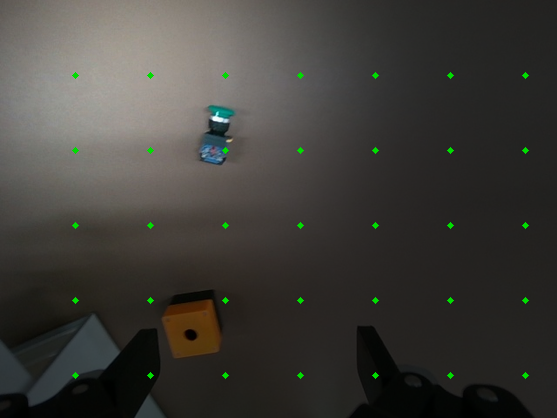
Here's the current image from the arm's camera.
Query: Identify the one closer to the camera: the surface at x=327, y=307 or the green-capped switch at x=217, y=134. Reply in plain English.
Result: Between the surface at x=327, y=307 and the green-capped switch at x=217, y=134, the one that comes first in depth is the green-capped switch at x=217, y=134.
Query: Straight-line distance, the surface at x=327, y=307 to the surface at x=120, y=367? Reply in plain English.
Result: The estimated distance from the surface at x=120, y=367 to the surface at x=327, y=307 is 502 millimetres.
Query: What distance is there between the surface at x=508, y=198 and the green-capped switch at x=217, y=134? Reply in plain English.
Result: The straight-line distance between the surface at x=508, y=198 and the green-capped switch at x=217, y=134 is 468 millimetres.
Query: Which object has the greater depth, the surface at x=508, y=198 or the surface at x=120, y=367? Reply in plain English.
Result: Between the surface at x=508, y=198 and the surface at x=120, y=367, the more distant from the lens is the surface at x=508, y=198.
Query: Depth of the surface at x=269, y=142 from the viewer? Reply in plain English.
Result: The surface at x=269, y=142 sits 501 millimetres from the camera.
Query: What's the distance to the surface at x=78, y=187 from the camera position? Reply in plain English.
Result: Measured from the camera, the surface at x=78, y=187 is 513 millimetres away.
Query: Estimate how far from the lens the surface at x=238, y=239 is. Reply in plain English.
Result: The distance between the lens and the surface at x=238, y=239 is 545 millimetres.
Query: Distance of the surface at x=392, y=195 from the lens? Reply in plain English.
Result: The surface at x=392, y=195 lies at roughly 530 millimetres from the camera.
